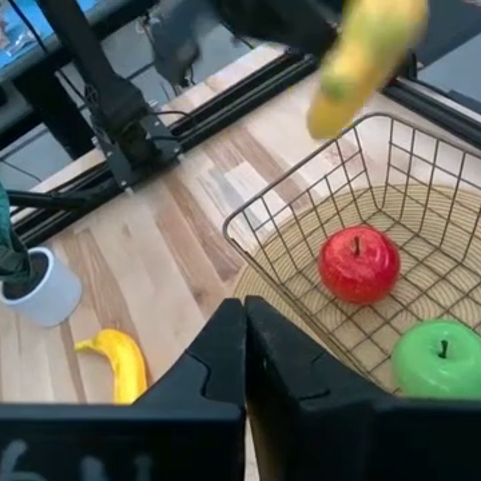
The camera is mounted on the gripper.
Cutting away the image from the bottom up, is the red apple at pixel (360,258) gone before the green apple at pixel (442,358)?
no
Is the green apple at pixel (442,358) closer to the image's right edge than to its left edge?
yes
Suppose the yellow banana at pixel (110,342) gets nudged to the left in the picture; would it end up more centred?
no
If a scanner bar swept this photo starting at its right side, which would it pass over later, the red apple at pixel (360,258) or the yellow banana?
the yellow banana
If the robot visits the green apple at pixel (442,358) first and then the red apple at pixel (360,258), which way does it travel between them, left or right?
left
